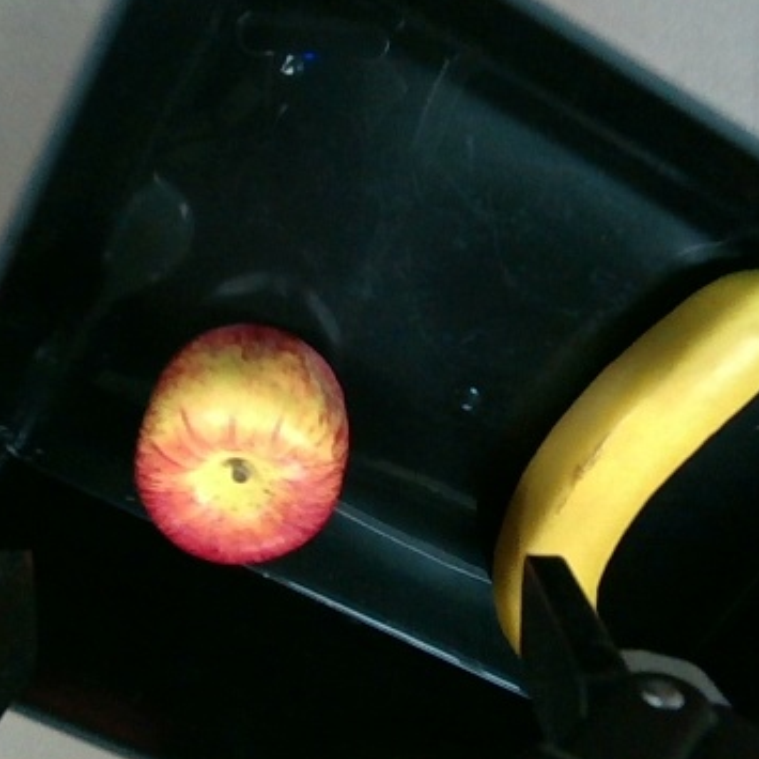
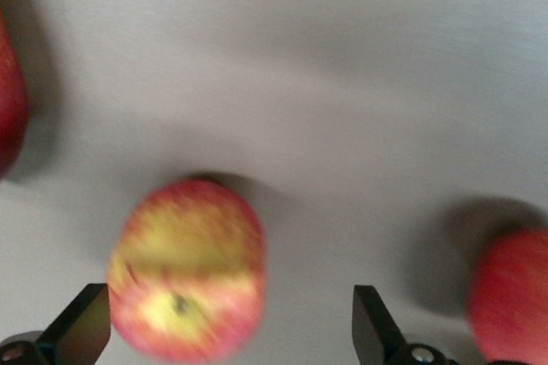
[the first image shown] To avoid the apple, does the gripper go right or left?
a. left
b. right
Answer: b
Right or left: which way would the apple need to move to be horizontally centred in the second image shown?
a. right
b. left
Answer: a
